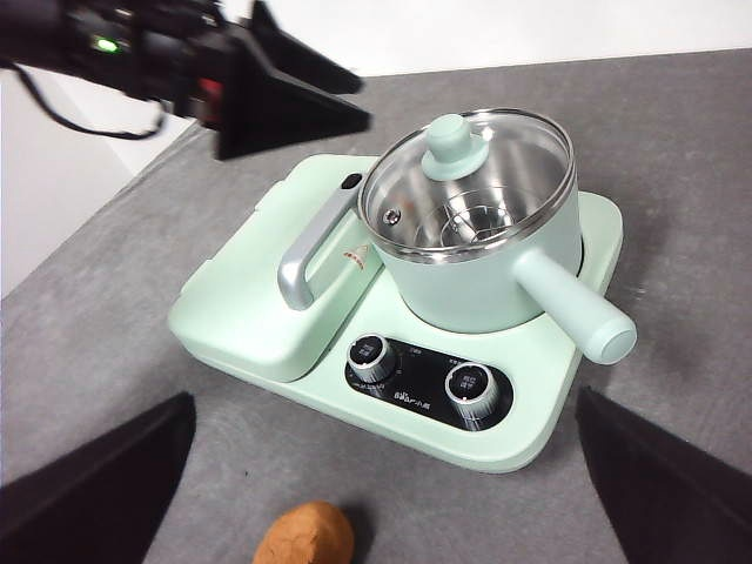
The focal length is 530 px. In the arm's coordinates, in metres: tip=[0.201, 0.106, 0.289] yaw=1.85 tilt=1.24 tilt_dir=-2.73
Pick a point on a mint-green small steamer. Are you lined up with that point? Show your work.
Mint-green small steamer: pixel (470, 288)
Spot straight below the gripper: below the picture
Offset right in the picture: about 0.003 m
Offset up in the picture: about 0.193 m
Picture right, in the arm's axes = (cos(yaw), sin(yaw)) = (cos(1.85), sin(1.85)) = (-0.276, 0.961)
Picture up, in the arm's axes = (-sin(yaw), cos(yaw)) = (-0.961, -0.276)
Move = offset right * picture right + offset up * picture up = 0.003 * (-0.276, 0.961) + 0.193 * (-0.961, -0.276) = (-0.186, -0.050) m
Goal = tip + move = (0.201, 0.106) + (-0.186, -0.050) = (0.015, 0.056) m
Distance to move = sqrt((-0.186)^2 + (-0.050)^2) = 0.193 m
Lined up (within 0.02 m)? 0.193 >= 0.02, so no
